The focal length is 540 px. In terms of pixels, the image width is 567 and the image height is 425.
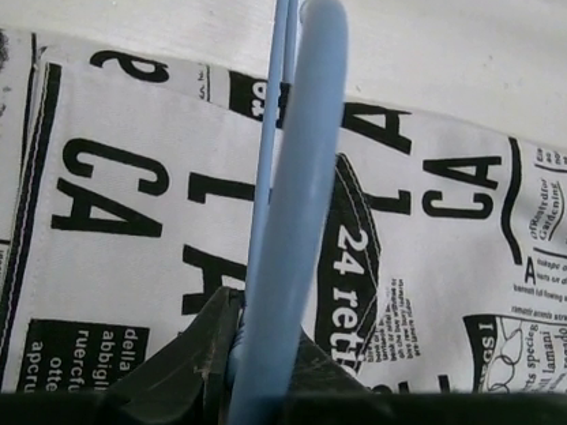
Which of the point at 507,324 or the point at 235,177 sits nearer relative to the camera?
the point at 235,177

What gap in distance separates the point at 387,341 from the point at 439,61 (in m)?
0.158

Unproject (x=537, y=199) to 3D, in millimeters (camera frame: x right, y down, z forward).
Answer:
(131, -6, 277)

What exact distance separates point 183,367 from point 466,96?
0.265 m

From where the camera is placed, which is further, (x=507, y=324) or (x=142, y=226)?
(x=507, y=324)

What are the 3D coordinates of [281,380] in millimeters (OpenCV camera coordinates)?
(0, 23, 70)

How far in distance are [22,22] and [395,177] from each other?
0.173 meters

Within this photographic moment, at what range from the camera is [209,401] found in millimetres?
74

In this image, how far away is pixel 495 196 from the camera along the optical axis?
0.272 m

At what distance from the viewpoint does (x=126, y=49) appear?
0.742 feet

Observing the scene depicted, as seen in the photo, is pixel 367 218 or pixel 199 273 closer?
pixel 199 273

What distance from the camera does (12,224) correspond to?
18.8 centimetres

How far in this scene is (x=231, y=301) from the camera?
0.428 ft

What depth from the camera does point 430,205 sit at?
259mm

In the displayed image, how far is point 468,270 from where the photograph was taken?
259 mm

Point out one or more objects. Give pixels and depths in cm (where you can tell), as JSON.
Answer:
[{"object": "hanger", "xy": [290, 210]}, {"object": "printed cloth", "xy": [81, 210], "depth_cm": 19.9}]

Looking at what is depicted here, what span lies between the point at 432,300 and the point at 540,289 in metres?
0.066

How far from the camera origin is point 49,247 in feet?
0.631
